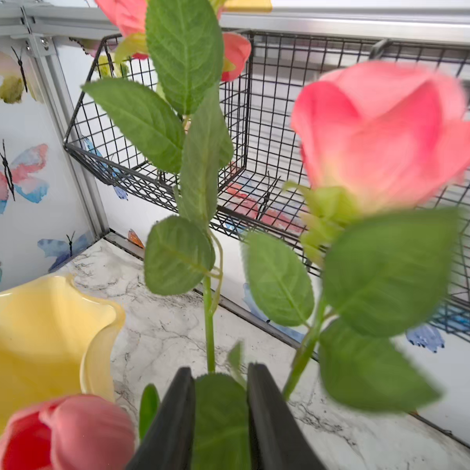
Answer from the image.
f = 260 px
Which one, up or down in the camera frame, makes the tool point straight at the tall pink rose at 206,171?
up
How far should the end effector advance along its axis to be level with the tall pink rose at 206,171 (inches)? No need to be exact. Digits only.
2
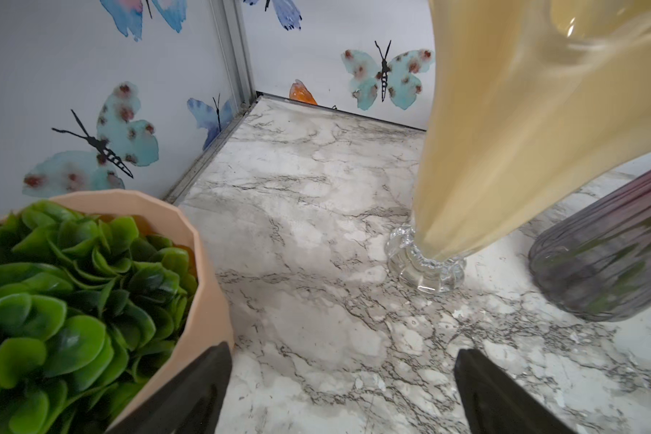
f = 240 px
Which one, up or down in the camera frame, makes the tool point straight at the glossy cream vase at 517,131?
up
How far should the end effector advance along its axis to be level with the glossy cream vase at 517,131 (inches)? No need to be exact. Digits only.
2
